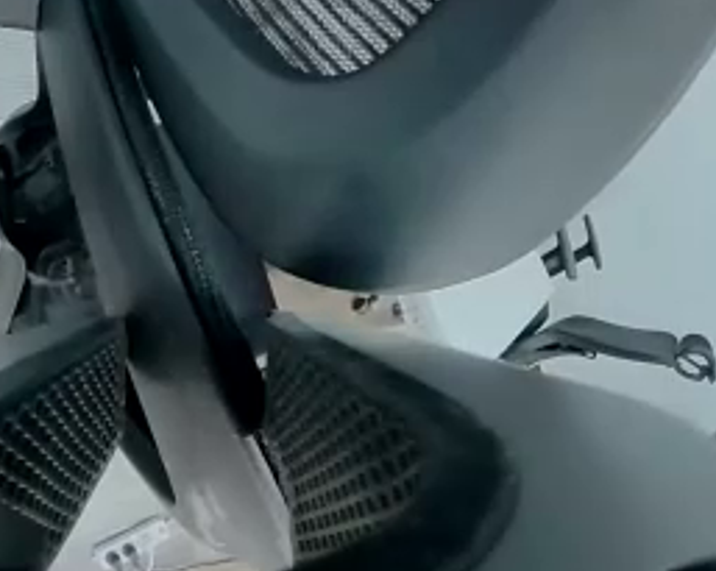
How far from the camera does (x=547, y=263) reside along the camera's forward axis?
1619mm

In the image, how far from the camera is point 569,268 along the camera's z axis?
1.545 m

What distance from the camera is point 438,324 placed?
72.2 centimetres

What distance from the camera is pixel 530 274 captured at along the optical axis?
3.528ft

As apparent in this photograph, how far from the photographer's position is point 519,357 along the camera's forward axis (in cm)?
184.2

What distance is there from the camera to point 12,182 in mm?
287

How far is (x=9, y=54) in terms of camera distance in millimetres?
638

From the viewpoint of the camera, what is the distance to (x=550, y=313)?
2.173 meters

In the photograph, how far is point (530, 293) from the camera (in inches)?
40.96
